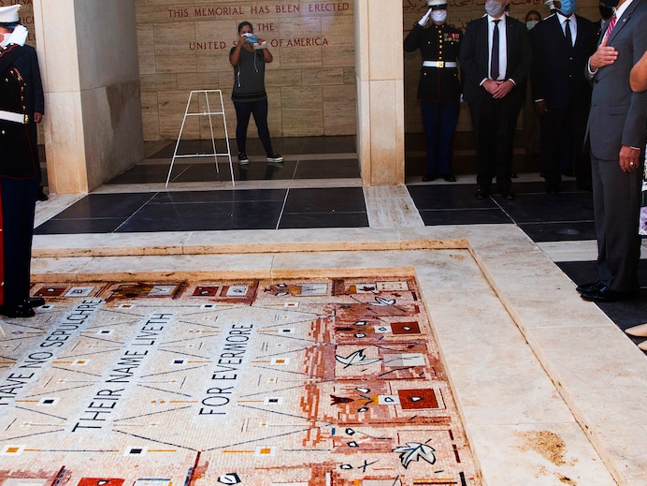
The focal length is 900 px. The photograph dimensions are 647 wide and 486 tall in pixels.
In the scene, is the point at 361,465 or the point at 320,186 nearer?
the point at 361,465

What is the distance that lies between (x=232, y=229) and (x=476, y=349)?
2.94 meters

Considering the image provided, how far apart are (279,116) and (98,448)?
394 inches

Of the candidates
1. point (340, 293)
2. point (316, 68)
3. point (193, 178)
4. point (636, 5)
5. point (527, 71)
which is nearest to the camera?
point (636, 5)

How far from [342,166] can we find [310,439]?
667 centimetres

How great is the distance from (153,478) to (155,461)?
5.5 inches

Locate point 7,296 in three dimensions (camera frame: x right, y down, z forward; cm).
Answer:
(-182, 31, 509)

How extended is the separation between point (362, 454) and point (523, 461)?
0.59 meters

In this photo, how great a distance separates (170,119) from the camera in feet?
43.2

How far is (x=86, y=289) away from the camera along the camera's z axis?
5714 mm

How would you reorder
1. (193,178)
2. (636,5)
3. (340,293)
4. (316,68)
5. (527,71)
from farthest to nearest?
1. (316,68)
2. (193,178)
3. (527,71)
4. (340,293)
5. (636,5)

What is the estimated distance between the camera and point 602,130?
450 centimetres

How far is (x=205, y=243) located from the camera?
20.7 feet

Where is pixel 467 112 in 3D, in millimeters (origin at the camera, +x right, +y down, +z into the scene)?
(2089, -1889, 13044)

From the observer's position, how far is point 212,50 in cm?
1292

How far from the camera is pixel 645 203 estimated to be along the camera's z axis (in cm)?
401

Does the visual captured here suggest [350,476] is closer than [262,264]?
Yes

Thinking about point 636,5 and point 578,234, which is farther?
point 578,234

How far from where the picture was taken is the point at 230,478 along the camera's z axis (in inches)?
126

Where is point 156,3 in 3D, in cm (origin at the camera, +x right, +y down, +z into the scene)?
(-243, -348, 1281)

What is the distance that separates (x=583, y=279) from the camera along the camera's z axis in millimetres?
5103

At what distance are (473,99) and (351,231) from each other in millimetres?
1865

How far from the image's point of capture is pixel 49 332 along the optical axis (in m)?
4.87
